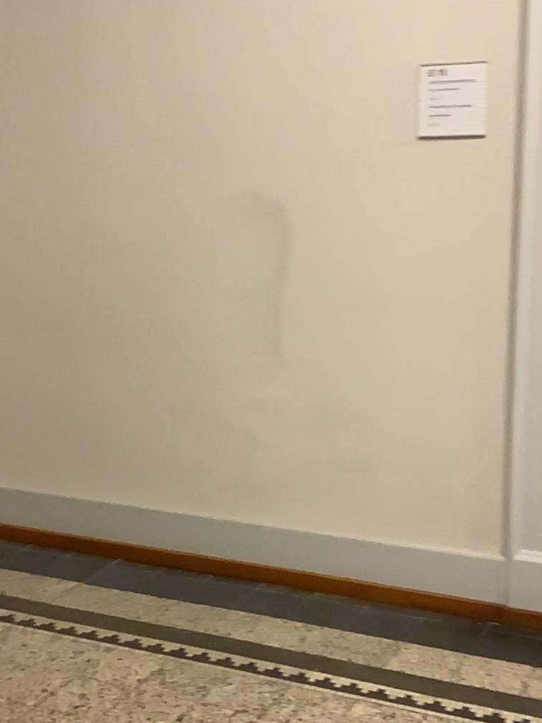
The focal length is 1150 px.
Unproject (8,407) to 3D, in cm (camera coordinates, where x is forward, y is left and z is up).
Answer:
(448, 103, -18)

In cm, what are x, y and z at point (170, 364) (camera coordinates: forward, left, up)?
(413, 36, -1)

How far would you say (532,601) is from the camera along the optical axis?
3634 mm

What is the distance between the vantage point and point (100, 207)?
413 cm

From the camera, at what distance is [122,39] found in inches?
157

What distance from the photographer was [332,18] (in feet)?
12.0

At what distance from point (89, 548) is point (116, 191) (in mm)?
1341

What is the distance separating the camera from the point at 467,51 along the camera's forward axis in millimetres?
3485

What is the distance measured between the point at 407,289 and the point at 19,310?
1.56 metres

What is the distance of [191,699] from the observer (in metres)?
3.19

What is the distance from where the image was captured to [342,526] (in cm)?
394

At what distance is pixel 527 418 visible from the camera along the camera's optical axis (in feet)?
11.7

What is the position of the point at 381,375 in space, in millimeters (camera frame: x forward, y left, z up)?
(3787, -361, -46)

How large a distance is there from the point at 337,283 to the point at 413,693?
4.39 ft

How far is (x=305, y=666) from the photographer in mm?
3389
